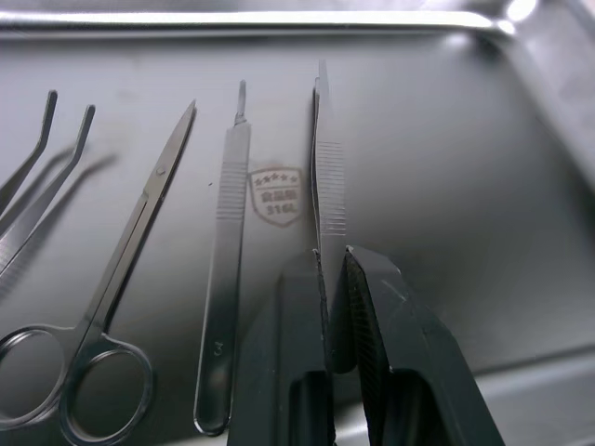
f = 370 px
Query: the spot at pixel (330, 106) further than 7.4 inches from cam
(Y/N)
Result: N.
Query: The spot at pixel (82, 159) and the spot at pixel (376, 267): which is further from the camera?
Result: The spot at pixel (82, 159).
Query: Check whether the distance from the camera to the spot at pixel (486, 370) exceeds 9 inches. (Y/N)
Result: N.
Query: Which lies at a shorter distance from the camera: the spot at pixel (126, 91) or the spot at pixel (150, 229)?
Result: The spot at pixel (150, 229).
